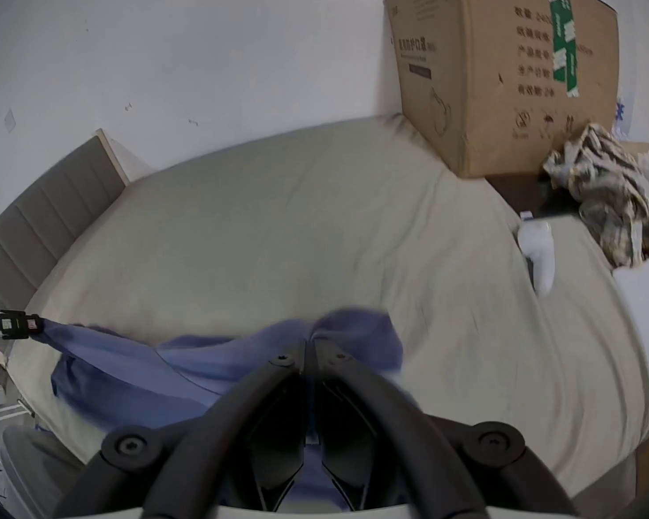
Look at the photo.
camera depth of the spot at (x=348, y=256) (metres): 0.397
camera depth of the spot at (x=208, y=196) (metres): 0.669
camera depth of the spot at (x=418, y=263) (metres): 0.359
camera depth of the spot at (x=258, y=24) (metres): 0.645
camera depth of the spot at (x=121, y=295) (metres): 0.439
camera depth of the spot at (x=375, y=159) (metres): 0.617
